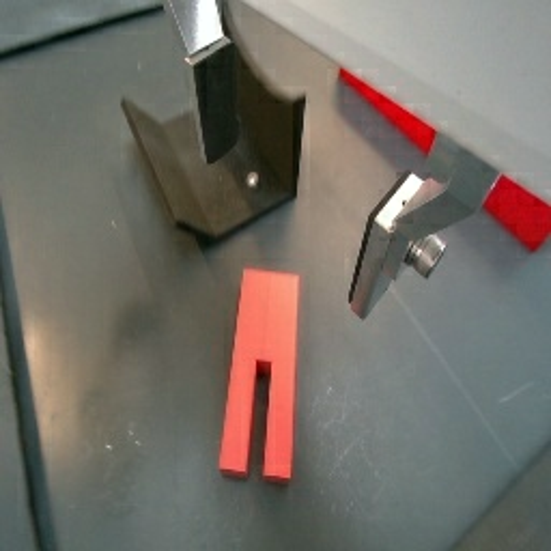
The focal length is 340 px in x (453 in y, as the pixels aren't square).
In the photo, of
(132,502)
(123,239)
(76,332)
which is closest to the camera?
(132,502)

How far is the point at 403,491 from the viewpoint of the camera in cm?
19.4

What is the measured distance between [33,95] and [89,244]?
174 mm

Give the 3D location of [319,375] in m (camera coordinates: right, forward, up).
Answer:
(0.033, 0.223, -0.050)

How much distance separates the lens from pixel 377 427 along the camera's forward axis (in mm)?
209

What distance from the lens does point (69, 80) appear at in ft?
1.159

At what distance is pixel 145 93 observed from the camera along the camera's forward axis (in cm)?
34.7

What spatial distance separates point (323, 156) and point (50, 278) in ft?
0.787

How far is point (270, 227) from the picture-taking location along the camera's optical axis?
27.5 cm

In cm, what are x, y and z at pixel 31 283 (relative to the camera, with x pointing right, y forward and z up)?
(-17.8, 24.8, -0.4)

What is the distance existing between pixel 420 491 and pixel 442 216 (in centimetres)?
15.1

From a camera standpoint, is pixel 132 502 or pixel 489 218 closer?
pixel 132 502

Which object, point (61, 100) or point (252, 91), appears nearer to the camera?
point (252, 91)

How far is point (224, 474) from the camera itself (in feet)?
0.633

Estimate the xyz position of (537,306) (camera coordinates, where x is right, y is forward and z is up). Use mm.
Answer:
(200, 249, -18)

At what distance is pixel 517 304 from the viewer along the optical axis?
0.818 feet

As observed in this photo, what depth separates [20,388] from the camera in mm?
215

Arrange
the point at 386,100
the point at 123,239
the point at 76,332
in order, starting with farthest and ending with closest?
the point at 386,100, the point at 123,239, the point at 76,332

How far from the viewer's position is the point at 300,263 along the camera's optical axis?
26.1 centimetres

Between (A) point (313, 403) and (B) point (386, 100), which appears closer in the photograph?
(A) point (313, 403)

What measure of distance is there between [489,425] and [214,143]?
0.213 metres

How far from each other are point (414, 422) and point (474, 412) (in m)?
0.041

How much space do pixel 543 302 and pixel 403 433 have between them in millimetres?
143
